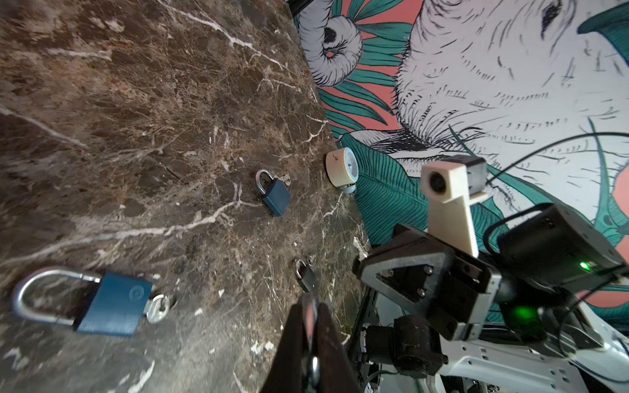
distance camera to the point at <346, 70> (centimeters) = 63
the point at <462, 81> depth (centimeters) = 52
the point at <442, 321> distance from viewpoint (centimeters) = 20
